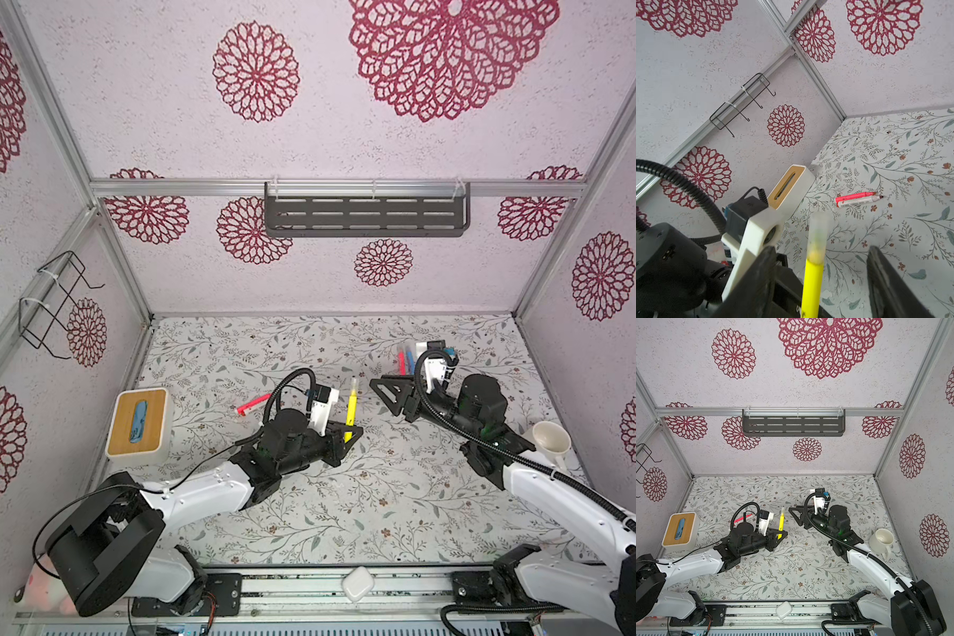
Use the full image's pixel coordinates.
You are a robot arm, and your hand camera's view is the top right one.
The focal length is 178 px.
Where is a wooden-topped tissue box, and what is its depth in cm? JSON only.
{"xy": [789, 186], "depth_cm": 61.9}
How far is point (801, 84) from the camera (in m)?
0.80
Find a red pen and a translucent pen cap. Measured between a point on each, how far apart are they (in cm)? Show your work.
Red pen: at (850, 197), depth ≈ 47.4 cm
Translucent pen cap: at (818, 231), depth ≈ 13.7 cm
Gap in the image plane ≈ 9.5 cm
Depth gap = 47.4 − 13.7 = 33.7 cm
Total distance = √(gap in the image plane² + depth gap²) = √(9.5² + 33.7²) = 35.0 cm
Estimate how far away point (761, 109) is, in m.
0.72
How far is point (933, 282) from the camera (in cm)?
26.8
